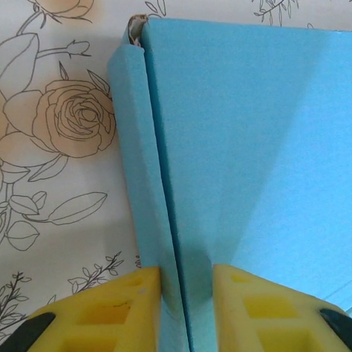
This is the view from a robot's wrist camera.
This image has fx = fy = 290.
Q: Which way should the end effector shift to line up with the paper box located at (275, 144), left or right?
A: right
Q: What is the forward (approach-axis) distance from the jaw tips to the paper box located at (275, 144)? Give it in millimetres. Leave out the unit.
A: 33
